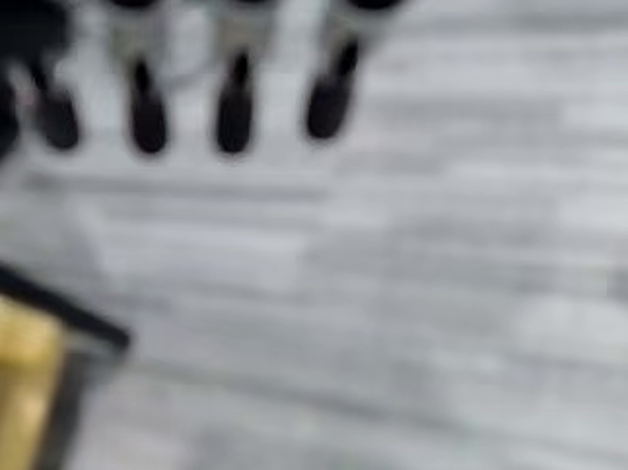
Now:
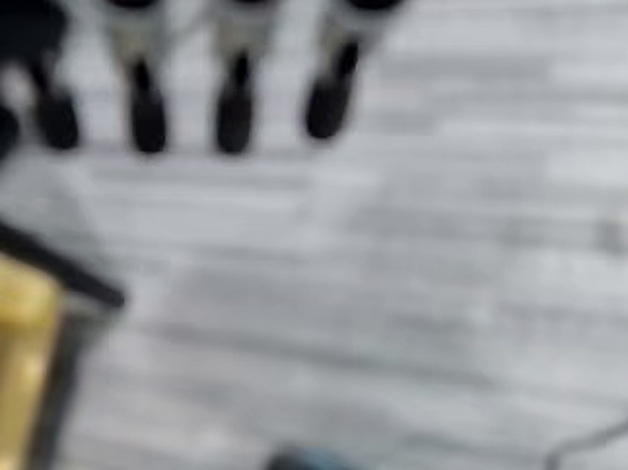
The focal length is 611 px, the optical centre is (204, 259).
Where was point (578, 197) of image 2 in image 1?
[591, 243]
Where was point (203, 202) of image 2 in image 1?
[209, 242]
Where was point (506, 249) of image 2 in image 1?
[516, 296]
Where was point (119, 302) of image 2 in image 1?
[124, 342]
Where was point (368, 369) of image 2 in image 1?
[373, 418]
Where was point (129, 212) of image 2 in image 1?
[136, 251]
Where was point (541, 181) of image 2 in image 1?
[552, 226]
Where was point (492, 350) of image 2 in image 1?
[502, 401]
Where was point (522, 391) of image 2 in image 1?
[532, 445]
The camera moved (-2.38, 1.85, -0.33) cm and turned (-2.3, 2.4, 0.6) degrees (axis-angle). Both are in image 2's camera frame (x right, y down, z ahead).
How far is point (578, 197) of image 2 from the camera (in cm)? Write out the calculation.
In image 1: (591, 243)
Lens distortion: small
Without the rotation = (591, 243) rotated by (2.3, -2.4, -0.6) degrees = (556, 215)
Parallax in x = 556 - 578 = -22 px
Pixels from centre = 556 - 204 = 352 px
Depth = (focal length * move right - pixels from centre * move ahead) / parallax = (611 * (-2.38) - 352 * (-0.33)) / (-22) = (-1454.18 - (-116.16)) / (-22) = -1338.02 / (-22) = 60.8 cm
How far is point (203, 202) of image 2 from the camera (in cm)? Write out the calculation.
In image 1: (209, 242)
Lens distortion: small
Without the rotation = (209, 242) rotated by (2.3, -2.4, -0.6) degrees = (183, 217)
Parallax in x = 183 - 203 = -20 px
Pixels from centre = 183 - 204 = -21 px
Depth = (focal length * move right - pixels from centre * move ahead) / parallax = (611 * (-2.38) - (-21) * (-0.33)) / (-20) = (-1454.18 - 6.93) / (-20) = -1461.11 / (-20) = 73.1 cm
